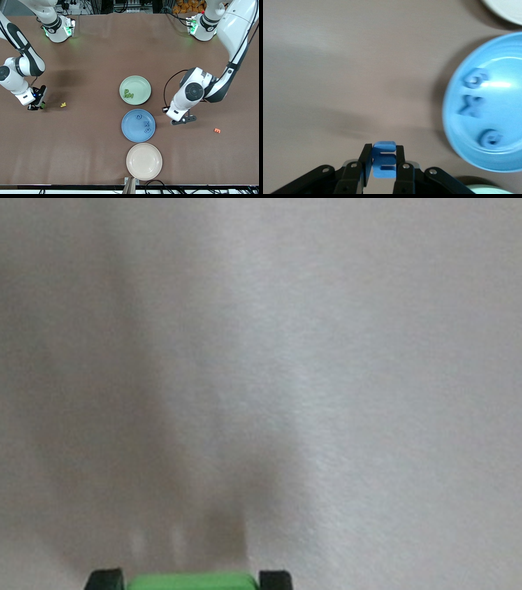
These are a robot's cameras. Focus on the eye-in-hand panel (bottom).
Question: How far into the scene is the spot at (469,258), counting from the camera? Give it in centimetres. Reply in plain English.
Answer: Its depth is about 18.4 cm.

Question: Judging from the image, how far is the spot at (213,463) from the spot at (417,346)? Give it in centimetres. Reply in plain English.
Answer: Best guess: 6.3 cm.

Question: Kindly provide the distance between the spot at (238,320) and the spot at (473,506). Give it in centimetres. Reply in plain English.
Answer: I get 8.4 cm.

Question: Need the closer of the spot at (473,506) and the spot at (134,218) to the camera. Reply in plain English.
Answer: Going with the spot at (134,218).

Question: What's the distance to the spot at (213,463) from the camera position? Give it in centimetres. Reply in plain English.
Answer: That's 17.9 cm.

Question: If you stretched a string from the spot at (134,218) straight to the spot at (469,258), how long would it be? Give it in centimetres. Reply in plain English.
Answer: I get 9.0 cm.

